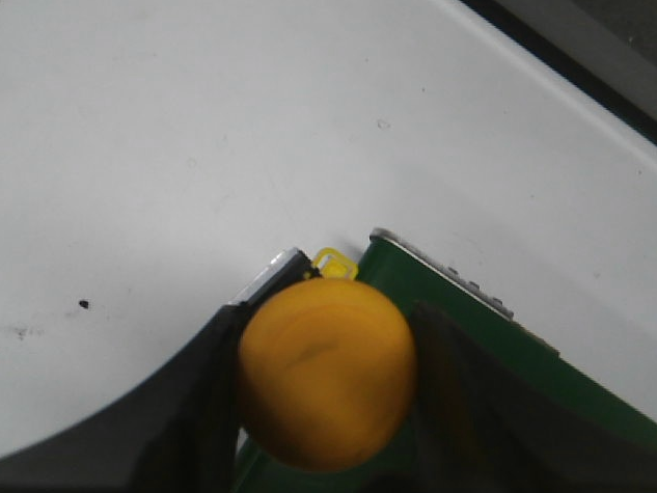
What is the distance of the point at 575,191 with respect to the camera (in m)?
0.362

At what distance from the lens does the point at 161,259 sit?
299 mm

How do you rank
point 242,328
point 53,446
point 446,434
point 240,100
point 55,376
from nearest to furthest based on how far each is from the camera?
point 53,446 → point 446,434 → point 242,328 → point 55,376 → point 240,100

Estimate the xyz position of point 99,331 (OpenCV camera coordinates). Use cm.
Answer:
(-12.7, 4.7, 28.7)

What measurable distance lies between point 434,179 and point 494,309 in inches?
4.47

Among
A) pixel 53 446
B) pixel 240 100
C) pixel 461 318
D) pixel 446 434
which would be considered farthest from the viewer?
pixel 240 100

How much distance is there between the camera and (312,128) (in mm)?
330

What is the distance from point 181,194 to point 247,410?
0.221 meters

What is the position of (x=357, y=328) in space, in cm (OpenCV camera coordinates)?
(0.6, 1.7, 10.9)

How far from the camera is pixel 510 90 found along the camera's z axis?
363 millimetres

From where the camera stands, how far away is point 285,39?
1.097ft

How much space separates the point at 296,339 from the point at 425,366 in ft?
0.095

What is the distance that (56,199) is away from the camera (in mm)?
291

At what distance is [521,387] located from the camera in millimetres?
86

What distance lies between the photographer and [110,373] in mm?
285

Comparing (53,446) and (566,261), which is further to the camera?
(566,261)

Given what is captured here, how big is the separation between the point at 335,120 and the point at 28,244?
19.6cm

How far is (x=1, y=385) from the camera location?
273 millimetres

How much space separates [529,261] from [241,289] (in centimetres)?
19.4

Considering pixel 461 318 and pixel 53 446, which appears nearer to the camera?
pixel 53 446

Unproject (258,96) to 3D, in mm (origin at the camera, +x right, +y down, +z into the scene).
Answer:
(-45, -97, 325)

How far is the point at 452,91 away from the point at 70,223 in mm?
260

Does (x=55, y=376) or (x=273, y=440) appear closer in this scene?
(x=273, y=440)
